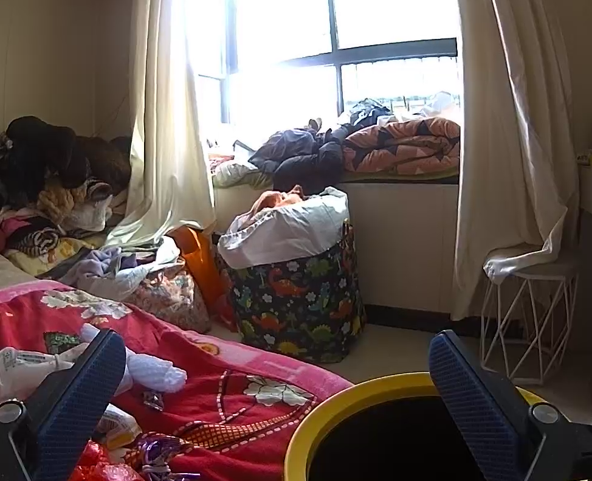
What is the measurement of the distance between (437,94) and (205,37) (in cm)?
175.8

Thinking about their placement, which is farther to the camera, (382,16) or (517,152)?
(382,16)

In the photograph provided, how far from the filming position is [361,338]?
5.121 ft

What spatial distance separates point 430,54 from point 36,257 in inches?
95.17

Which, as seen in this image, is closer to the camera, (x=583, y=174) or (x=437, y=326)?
(x=583, y=174)

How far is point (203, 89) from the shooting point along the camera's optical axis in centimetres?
253.8

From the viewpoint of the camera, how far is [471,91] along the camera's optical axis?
1129mm

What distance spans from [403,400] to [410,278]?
1244mm

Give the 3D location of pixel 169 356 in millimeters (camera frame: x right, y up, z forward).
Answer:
(-161, -150, 444)

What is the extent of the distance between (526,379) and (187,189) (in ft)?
5.902

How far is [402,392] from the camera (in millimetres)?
370

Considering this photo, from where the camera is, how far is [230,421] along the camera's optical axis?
0.351 meters

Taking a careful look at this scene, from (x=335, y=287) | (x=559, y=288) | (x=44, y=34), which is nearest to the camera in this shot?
(x=559, y=288)

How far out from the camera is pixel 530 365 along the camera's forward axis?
44.33 inches

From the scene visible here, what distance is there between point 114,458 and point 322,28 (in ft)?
8.502

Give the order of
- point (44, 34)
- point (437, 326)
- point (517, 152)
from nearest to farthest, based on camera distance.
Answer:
point (517, 152)
point (437, 326)
point (44, 34)

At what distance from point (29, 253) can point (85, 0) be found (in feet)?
7.410

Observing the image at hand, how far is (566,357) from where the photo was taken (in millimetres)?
1138

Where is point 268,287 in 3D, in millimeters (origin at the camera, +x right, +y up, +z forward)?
(-97, -169, 1337)

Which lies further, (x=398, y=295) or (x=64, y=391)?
(x=398, y=295)

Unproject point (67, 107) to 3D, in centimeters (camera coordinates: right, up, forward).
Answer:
(-171.5, 99.3, 229.7)

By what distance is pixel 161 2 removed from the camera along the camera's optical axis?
1.690 m

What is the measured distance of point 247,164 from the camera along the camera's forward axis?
192.7cm
